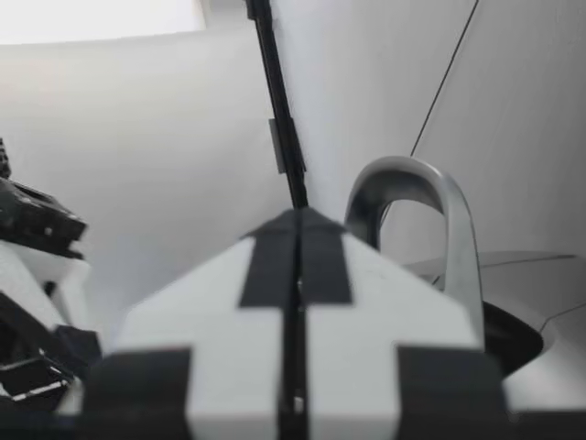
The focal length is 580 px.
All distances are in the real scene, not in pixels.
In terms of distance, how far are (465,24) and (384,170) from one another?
24.1 centimetres

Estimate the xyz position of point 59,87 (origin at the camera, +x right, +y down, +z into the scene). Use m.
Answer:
(-0.342, -0.208, 0.861)

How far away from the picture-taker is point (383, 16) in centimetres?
57.6

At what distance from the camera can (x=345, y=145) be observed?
714 mm

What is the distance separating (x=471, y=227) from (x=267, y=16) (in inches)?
25.84

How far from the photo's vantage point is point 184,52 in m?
0.873

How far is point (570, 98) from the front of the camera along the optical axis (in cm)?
39.5

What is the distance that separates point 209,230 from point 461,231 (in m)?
0.726

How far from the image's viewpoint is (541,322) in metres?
0.278

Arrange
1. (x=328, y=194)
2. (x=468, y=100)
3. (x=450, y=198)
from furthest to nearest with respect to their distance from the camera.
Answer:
(x=328, y=194) → (x=468, y=100) → (x=450, y=198)

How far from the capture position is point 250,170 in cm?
91.9

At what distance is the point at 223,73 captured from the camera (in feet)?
2.912

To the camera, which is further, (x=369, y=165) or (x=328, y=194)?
(x=328, y=194)

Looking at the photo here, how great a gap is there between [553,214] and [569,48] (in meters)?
0.119

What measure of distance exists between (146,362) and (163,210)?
0.882 m

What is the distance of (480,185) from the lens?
50.3cm

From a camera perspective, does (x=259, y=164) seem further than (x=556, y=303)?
Yes

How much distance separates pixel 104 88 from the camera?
2.855ft

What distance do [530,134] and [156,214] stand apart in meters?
0.630

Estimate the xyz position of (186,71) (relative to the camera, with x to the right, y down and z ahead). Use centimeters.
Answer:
(-15.7, -23.7, 88.1)

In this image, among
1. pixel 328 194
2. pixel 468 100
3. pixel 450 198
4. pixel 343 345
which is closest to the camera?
pixel 343 345

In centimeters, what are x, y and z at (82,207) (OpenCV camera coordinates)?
(-32.4, -3.3, 91.0)

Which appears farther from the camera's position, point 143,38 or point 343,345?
point 143,38
